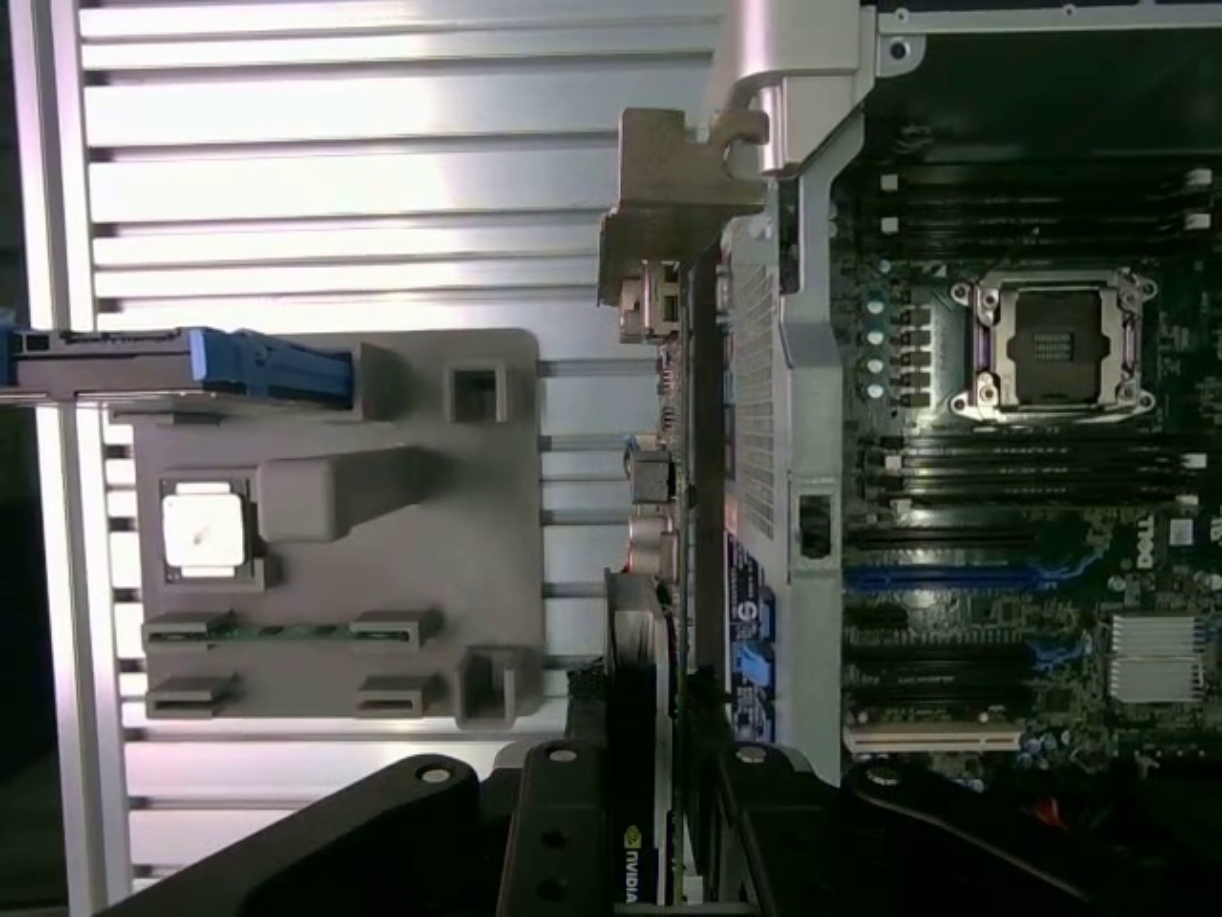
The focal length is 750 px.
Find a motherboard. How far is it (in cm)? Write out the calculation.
Location: (1028, 310)
Edge pixels: (1026, 167), (1026, 784)
Size in the image = 784 - 167 = 617 px
True size ~ 31.1 cm
Depth = focal length * true size / size in the image = 750 * 31.1 / 617 = 37.8 cm
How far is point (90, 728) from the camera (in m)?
0.424
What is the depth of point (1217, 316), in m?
0.372
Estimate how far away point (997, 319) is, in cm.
37.1
